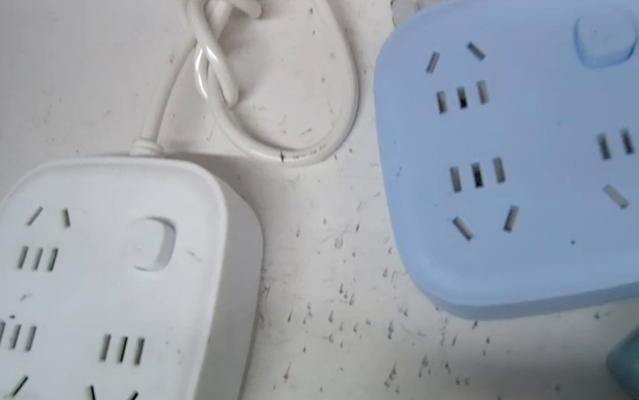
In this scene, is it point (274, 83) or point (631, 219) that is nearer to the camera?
point (631, 219)

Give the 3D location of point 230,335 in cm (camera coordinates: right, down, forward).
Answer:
(-2.8, 4.2, 16.6)

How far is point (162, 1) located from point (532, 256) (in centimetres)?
20.7

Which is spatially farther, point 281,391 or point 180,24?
point 180,24

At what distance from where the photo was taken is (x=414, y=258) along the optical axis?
14.1 cm

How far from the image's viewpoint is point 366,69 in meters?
0.205

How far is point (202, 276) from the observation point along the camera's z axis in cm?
16.2

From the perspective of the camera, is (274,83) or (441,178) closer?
(441,178)

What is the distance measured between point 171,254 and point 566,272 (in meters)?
0.120

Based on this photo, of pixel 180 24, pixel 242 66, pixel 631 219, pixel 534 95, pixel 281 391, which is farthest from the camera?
pixel 180 24

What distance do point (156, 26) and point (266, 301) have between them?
139 millimetres

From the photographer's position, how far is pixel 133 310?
0.546 ft

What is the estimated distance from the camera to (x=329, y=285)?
178 millimetres

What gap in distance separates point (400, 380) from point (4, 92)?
0.232 m

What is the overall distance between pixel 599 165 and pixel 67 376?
0.171 m

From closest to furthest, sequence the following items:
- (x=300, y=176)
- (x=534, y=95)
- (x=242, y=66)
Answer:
(x=534, y=95) < (x=300, y=176) < (x=242, y=66)

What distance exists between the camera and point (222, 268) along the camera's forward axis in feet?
0.534

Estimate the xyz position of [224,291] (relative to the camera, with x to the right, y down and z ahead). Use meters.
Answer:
(-0.029, 0.028, 0.163)

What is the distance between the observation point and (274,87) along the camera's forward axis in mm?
217

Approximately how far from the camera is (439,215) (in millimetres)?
142

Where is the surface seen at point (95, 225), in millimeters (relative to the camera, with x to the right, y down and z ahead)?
(-74, 9, 184)

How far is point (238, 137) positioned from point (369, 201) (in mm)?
55

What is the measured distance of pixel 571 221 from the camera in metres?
0.128
